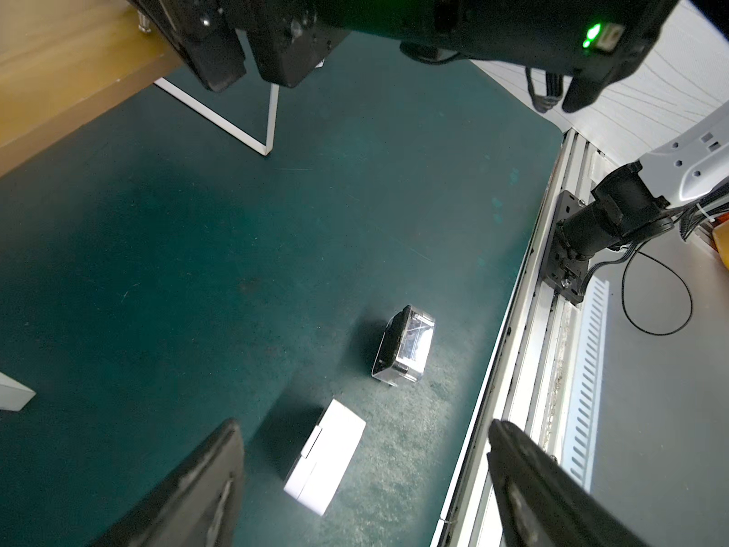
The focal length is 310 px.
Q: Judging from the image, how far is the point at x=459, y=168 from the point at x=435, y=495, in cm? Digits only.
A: 39.2
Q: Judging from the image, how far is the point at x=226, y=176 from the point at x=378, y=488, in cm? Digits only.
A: 31.9
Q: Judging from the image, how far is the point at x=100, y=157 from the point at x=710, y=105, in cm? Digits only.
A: 87.6
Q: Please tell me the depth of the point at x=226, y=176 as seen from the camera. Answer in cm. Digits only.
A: 32.7
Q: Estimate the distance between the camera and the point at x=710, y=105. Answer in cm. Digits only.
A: 49.7
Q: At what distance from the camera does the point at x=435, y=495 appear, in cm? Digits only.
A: 27.8
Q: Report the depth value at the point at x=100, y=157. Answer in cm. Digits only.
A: 29.1
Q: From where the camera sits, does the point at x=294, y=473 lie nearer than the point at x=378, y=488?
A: Yes
